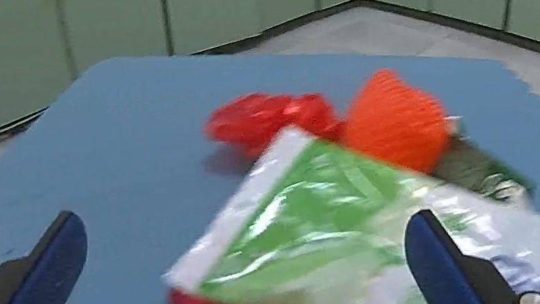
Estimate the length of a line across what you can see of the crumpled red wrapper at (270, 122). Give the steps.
Real size ≈ 10.5 cm
Opposite edges: (208, 137), (333, 107)
Size in pixels = √((333 - 208)² + (137 - 107)²) = 129 px
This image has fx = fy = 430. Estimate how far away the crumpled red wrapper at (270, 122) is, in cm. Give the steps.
Distance from the camera = focal length · real size / size in pixels = 430 · 10.5 / 129 = 35.0 cm
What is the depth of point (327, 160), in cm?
23.2
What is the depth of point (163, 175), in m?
0.351
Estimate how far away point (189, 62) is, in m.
0.567
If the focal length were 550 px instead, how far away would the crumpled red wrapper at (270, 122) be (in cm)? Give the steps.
Distance from the camera = focal length · real size / size in pixels = 550 · 10.5 / 129 = 44.8 cm
